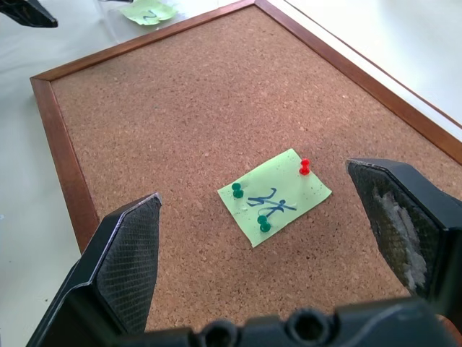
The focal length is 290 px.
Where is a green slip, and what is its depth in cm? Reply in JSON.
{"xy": [149, 11], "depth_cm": 37.5}
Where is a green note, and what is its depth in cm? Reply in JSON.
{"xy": [274, 204], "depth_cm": 21.7}
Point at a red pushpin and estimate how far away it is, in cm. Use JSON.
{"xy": [304, 166], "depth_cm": 23.1}
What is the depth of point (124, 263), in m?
0.07
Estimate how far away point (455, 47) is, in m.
0.34
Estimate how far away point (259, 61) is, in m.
0.31
